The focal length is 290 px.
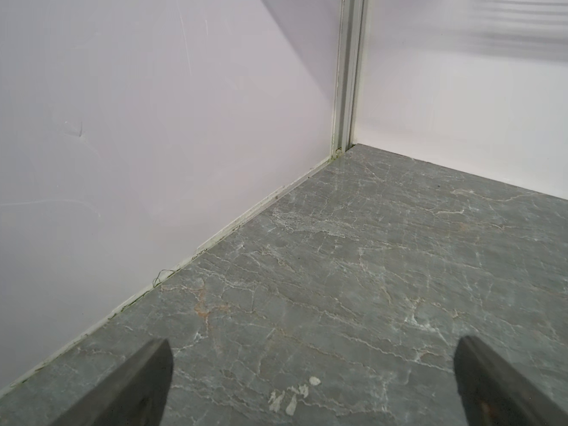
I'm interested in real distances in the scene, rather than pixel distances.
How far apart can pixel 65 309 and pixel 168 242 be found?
0.102m

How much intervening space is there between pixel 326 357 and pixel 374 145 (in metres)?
0.439

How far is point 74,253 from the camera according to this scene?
274 mm

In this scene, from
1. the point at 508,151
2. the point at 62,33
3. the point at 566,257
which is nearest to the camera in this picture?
the point at 62,33

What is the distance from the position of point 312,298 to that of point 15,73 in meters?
0.268

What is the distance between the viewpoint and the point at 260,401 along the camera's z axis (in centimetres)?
20.2

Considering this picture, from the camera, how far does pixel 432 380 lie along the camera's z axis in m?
0.204

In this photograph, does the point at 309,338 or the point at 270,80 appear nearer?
the point at 309,338

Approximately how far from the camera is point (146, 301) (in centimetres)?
27.1

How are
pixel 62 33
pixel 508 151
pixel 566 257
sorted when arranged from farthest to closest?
pixel 508 151 → pixel 566 257 → pixel 62 33

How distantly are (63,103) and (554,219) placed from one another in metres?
0.535

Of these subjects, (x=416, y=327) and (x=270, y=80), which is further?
(x=270, y=80)

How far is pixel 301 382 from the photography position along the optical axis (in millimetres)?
209

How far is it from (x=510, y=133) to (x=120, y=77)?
0.519 meters

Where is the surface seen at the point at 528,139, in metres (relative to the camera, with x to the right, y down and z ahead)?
(0.374, -0.104, 0.404)

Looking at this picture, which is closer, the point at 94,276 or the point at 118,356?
the point at 118,356

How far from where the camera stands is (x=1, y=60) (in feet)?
0.652

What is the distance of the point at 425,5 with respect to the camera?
41.5 cm

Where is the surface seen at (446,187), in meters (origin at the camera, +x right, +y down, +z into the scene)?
(0.245, -0.036, 0.412)

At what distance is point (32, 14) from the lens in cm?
20.1

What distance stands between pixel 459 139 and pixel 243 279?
419 millimetres

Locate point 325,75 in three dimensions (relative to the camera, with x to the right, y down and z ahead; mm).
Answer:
(75, -226, 487)

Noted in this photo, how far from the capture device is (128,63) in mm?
255
